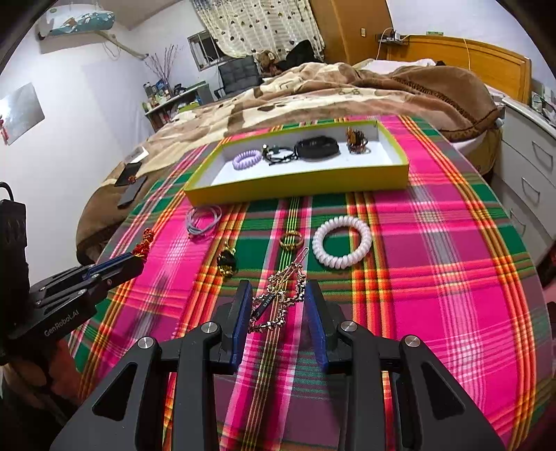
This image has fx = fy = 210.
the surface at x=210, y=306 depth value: 0.172 meters.
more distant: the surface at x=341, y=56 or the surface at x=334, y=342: The surface at x=341, y=56.
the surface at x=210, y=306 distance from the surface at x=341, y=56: 2.261 meters.
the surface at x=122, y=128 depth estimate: 1.536 meters.
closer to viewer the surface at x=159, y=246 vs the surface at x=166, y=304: The surface at x=166, y=304.
